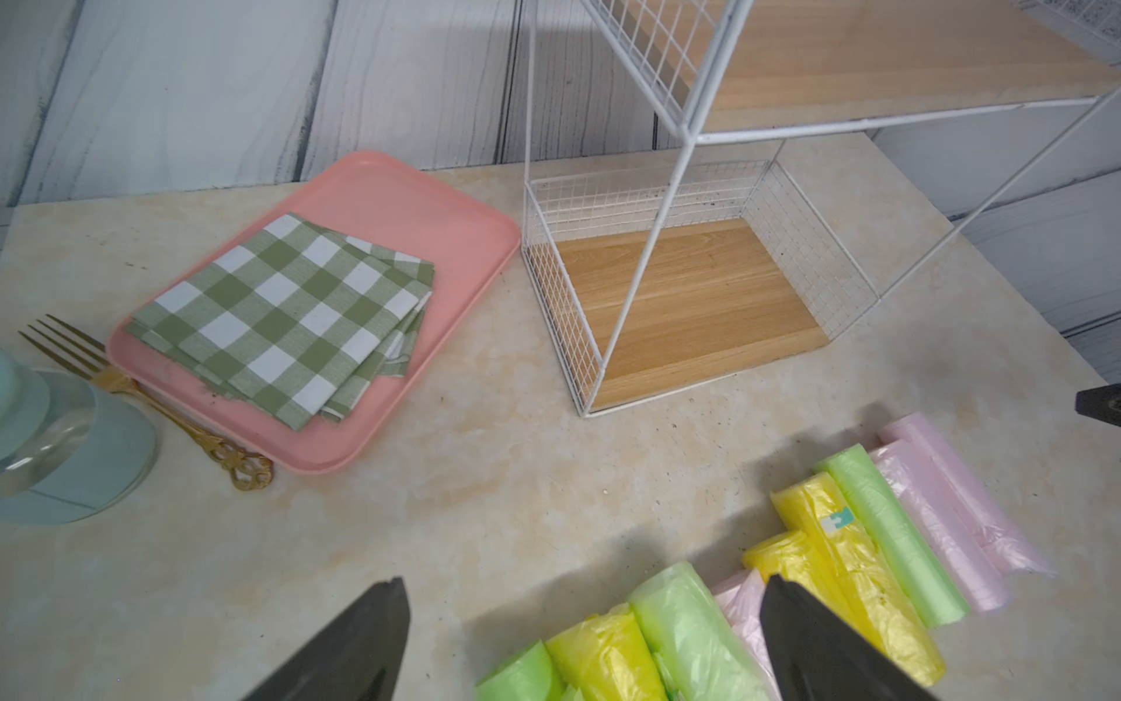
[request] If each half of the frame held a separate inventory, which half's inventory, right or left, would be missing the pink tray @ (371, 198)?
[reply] Right
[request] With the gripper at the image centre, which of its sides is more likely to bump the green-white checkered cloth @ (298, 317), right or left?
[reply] Left
